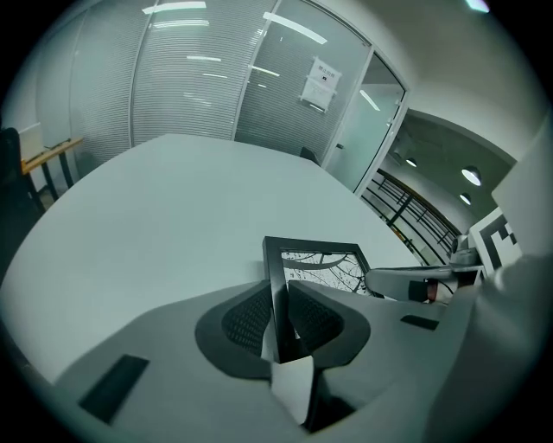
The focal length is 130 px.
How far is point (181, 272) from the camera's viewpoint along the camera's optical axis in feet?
0.441

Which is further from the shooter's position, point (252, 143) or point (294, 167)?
point (252, 143)

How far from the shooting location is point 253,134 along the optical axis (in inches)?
46.32

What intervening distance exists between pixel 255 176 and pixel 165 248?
1.081ft

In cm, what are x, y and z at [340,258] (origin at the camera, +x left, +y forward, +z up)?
(-8.5, 16.7, -5.3)

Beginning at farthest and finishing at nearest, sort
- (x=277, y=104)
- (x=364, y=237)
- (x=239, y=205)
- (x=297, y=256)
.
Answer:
(x=277, y=104), (x=364, y=237), (x=239, y=205), (x=297, y=256)

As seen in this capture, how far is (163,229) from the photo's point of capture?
0.544 ft

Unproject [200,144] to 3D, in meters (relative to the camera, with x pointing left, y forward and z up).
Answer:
(0.378, 0.527, 0.363)

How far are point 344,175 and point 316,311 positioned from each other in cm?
272.7

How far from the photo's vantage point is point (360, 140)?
186.0 centimetres

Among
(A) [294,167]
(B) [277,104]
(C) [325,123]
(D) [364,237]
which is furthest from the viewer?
(C) [325,123]

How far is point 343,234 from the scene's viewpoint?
305 millimetres

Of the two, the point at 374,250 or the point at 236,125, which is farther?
the point at 236,125

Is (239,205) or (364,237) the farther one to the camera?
(364,237)

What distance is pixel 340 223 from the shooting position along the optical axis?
0.341 m

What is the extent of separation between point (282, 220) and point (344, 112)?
175.0cm

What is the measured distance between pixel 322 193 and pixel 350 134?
7.872ft

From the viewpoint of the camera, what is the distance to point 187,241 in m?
0.168

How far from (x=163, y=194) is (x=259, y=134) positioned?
1270 millimetres

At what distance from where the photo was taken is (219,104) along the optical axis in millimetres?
893

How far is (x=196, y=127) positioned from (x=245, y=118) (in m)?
0.479

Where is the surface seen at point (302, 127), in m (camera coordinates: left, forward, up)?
(-0.270, 1.245, 1.011)

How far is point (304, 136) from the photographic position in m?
1.318
